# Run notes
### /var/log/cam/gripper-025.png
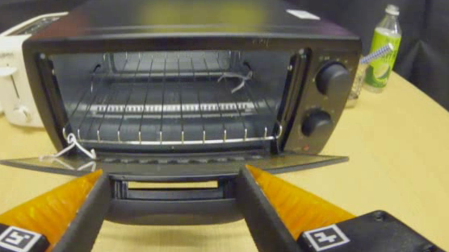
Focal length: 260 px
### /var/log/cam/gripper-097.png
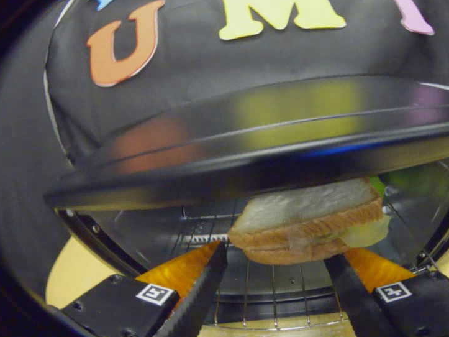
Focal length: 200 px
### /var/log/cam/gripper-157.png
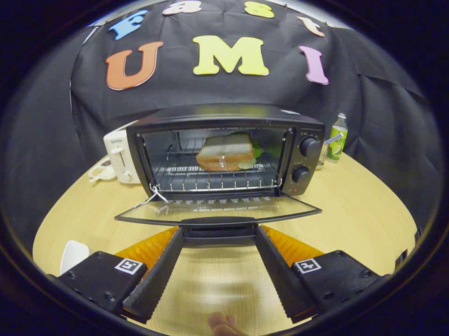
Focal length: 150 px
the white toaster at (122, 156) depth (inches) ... 12.1
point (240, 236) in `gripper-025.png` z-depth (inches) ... 9.5
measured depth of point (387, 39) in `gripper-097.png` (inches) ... 11.4
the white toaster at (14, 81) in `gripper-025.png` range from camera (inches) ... 10.3
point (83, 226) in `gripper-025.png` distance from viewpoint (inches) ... 3.7
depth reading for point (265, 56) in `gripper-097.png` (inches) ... 16.0
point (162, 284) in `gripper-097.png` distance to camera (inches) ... 3.4
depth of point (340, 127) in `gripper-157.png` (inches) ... 14.5
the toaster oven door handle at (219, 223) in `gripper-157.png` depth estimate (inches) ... 5.4
